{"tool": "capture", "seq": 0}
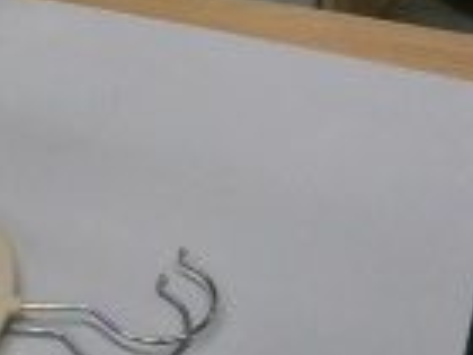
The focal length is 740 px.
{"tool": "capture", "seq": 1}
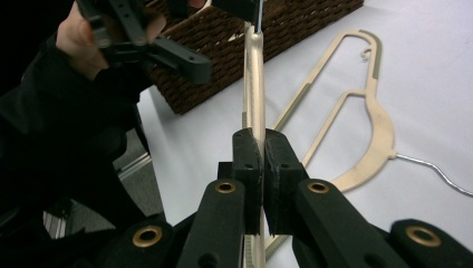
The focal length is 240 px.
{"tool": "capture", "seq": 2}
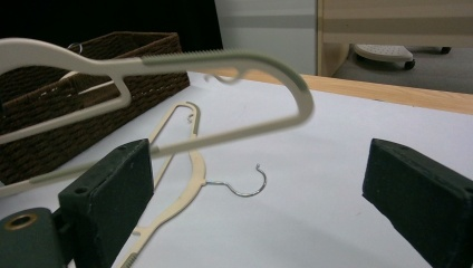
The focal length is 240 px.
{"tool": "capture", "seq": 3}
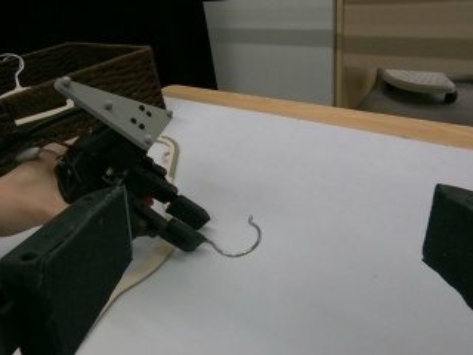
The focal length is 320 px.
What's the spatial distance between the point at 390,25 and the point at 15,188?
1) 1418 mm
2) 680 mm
1) 1418 mm
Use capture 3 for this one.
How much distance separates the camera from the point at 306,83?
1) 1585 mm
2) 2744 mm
1) 1585 mm
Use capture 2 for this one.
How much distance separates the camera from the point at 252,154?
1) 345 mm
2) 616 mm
1) 345 mm
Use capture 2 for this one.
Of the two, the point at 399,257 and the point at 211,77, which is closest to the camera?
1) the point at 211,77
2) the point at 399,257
2) the point at 399,257
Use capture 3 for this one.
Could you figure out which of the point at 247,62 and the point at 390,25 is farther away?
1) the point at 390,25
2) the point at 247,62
2) the point at 247,62
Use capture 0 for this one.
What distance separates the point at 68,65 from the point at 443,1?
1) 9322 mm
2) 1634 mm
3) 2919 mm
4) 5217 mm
2) 1634 mm
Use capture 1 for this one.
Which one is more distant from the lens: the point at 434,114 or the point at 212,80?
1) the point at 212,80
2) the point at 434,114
1) the point at 212,80
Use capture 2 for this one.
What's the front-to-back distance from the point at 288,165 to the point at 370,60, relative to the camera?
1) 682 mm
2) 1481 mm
2) 1481 mm
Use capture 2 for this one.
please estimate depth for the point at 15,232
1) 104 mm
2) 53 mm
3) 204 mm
2) 53 mm
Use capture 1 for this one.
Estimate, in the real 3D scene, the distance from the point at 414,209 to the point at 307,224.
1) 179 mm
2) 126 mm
1) 179 mm
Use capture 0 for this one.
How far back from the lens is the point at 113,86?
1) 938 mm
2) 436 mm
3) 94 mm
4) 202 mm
2) 436 mm
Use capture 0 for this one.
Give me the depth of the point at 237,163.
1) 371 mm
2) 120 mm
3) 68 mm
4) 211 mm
1) 371 mm
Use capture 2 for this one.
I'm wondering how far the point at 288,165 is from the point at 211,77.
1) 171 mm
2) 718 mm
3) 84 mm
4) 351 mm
4) 351 mm
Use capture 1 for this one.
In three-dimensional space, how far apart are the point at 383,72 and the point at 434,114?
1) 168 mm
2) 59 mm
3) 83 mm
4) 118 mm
3) 83 mm
